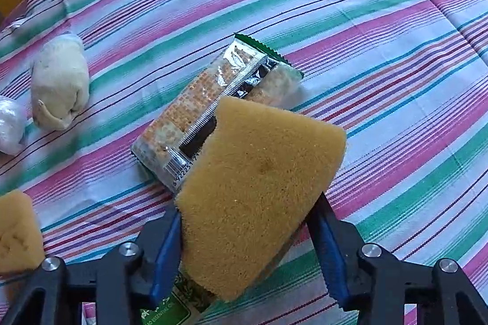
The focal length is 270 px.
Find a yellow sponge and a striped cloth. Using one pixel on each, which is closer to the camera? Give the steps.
Yellow sponge: at (256, 178), depth ~ 10.0 cm
Striped cloth: at (463, 100), depth ~ 15.1 cm
Comparison: 10.0 < 15.1
Closer to the camera: yellow sponge
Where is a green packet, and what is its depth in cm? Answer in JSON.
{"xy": [177, 312], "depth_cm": 9.7}
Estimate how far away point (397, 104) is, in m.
0.16
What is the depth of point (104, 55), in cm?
20.9
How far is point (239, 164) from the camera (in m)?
0.10
